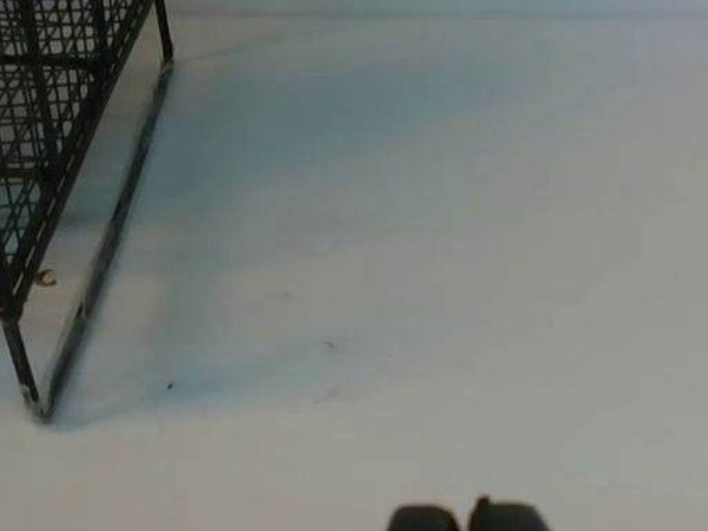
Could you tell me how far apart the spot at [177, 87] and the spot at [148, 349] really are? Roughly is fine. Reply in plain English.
Around 17 cm.
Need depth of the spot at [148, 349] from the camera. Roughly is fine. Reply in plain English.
The depth is 39 cm.
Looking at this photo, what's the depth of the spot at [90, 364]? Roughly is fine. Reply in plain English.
Roughly 39 cm.
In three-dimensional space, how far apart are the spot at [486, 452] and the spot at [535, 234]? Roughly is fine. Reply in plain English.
Somewhere around 11 cm.
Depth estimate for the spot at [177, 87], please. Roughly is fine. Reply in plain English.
About 53 cm.
